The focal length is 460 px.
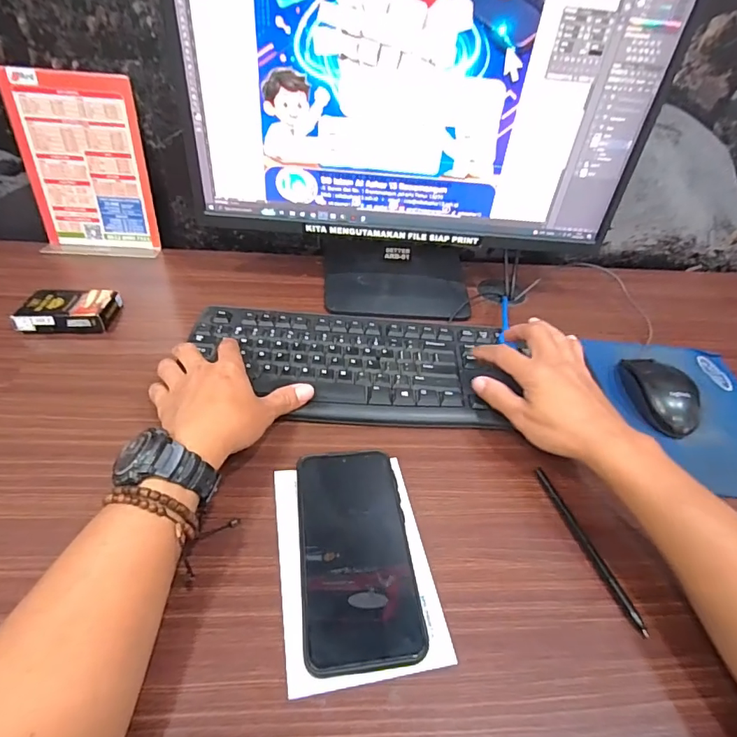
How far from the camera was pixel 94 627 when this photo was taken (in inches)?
9.33

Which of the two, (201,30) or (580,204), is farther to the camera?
(580,204)

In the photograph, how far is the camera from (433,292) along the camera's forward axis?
61.2 centimetres

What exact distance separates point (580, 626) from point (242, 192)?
1.755ft

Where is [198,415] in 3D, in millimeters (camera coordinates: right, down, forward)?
(-123, 34, 334)

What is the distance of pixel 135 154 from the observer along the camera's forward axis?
1.957 feet

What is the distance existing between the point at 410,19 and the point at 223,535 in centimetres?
49.0

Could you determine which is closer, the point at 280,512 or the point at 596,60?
the point at 280,512

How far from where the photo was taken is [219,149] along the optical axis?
51.1cm

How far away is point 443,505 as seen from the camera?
0.38 m

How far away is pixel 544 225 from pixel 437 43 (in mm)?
237

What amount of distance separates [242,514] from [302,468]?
0.06 m

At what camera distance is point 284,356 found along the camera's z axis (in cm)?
47.8

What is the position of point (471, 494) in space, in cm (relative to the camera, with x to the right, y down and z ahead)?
(8.8, 10.8, 39.4)

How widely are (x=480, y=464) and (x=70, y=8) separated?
657 mm

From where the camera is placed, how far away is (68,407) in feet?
1.47

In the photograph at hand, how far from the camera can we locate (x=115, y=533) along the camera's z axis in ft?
0.88

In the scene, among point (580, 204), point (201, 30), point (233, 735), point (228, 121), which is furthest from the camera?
point (580, 204)

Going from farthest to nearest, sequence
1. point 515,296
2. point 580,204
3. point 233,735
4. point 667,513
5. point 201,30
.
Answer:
point 515,296, point 580,204, point 201,30, point 667,513, point 233,735

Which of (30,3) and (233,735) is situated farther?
(30,3)

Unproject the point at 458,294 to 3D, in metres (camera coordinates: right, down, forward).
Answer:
(0.120, -0.098, 0.612)

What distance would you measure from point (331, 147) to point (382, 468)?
35.2 centimetres

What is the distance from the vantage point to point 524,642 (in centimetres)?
31.5
